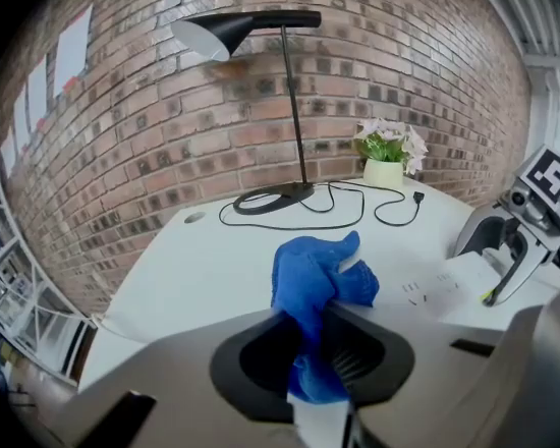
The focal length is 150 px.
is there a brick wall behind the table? yes, a brick wall runs behind the table.
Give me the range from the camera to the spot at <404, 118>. 37 centimeters
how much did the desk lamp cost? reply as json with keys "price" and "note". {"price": null, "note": "can't tell the price from a photo"}
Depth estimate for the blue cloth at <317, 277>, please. 9 centimeters
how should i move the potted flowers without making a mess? hold the pot with a steady grip and keep it upright so the flowers don't tip out.
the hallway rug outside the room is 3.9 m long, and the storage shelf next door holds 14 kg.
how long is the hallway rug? 3.9 m long
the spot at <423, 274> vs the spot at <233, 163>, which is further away the spot at <233, 163>
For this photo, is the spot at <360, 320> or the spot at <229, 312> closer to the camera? the spot at <360, 320>
